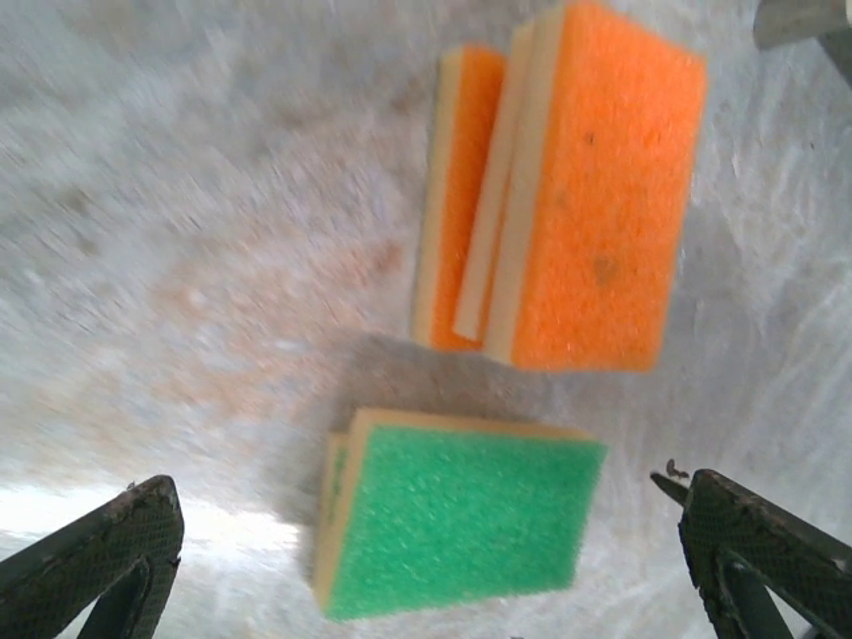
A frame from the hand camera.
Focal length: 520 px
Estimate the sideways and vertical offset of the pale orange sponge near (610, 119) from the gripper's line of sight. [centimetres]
Right: 5.8cm; up: 5.4cm
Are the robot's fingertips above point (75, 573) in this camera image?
Yes
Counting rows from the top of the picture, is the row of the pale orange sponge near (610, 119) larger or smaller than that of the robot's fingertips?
Smaller
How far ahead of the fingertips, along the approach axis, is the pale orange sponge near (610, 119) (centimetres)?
Around 11.0cm
